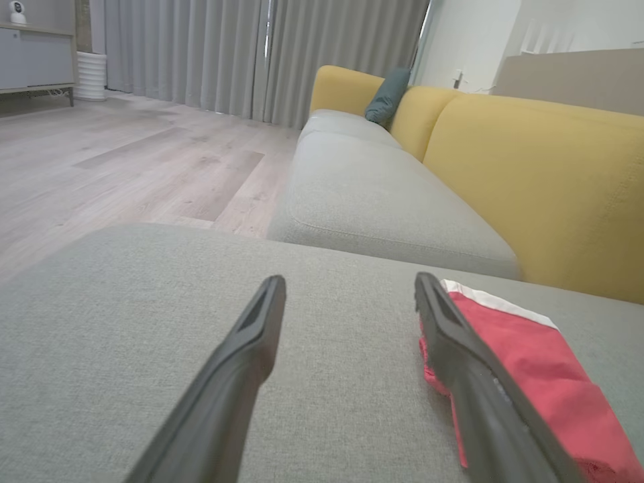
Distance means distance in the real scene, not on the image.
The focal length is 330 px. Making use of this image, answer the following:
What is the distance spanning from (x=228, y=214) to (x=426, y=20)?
3.123m

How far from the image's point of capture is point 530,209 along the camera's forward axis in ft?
2.524

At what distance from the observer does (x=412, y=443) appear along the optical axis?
0.225m

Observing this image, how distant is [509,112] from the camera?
3.286ft

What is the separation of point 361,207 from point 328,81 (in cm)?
243.8

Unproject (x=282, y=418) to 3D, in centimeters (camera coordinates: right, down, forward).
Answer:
(-2.8, 12.7, 23.0)

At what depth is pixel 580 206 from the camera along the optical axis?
2.057 ft

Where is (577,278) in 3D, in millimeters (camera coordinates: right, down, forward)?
(541, 78, 642)

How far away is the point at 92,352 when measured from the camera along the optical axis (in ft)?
0.855

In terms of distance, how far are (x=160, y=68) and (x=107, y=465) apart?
420.7cm

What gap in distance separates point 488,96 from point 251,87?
2993 millimetres

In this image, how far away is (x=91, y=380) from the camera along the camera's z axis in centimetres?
23.9

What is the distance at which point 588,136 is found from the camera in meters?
0.656

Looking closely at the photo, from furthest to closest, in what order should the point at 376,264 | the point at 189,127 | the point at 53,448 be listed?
1. the point at 189,127
2. the point at 376,264
3. the point at 53,448

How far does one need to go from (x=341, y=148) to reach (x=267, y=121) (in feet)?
9.379

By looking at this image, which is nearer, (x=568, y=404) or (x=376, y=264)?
(x=568, y=404)

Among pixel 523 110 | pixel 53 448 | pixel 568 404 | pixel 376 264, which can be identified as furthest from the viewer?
pixel 523 110

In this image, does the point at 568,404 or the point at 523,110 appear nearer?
the point at 568,404

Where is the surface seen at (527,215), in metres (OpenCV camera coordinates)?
(0.511, -0.065, 0.775)

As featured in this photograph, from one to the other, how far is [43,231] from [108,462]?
1175 mm

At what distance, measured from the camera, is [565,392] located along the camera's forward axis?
0.740 feet

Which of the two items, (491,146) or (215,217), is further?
(215,217)

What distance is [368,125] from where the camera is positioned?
2199mm
